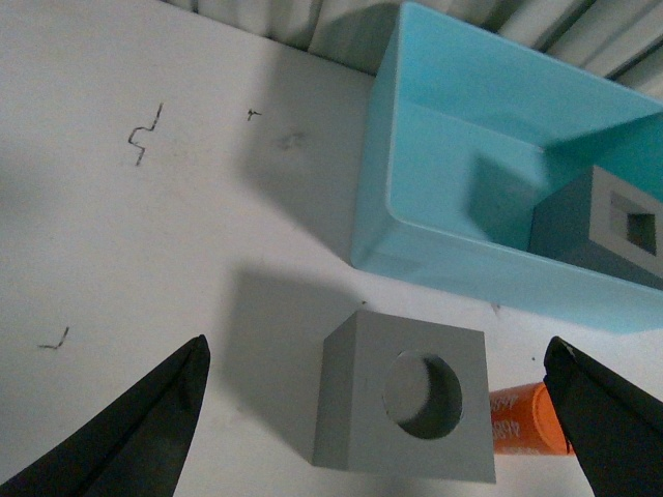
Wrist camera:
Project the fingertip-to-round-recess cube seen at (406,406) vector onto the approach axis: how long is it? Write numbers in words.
four inches
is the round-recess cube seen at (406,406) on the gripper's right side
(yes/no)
yes
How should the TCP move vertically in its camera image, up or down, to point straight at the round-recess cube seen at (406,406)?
down
